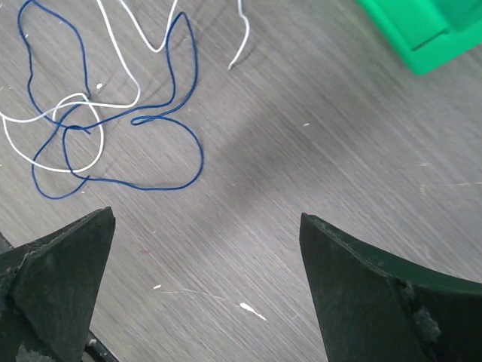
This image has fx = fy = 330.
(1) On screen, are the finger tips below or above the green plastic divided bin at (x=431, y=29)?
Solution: Below.
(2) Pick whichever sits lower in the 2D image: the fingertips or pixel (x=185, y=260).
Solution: Pixel (x=185, y=260).
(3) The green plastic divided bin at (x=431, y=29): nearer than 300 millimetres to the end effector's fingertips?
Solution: Yes.
